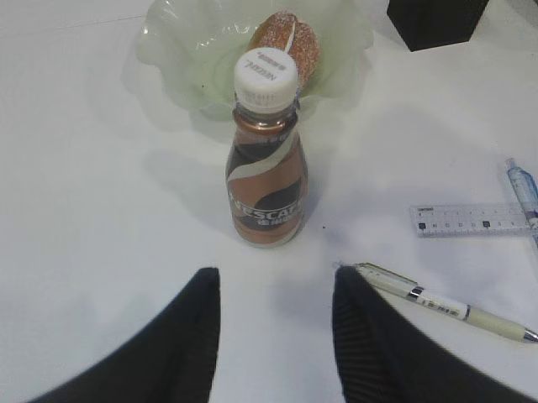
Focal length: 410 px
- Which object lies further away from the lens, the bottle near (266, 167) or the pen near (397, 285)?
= pen
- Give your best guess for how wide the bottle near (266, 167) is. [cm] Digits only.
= 4.3
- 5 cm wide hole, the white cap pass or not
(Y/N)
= Y
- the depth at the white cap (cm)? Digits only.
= 20.1
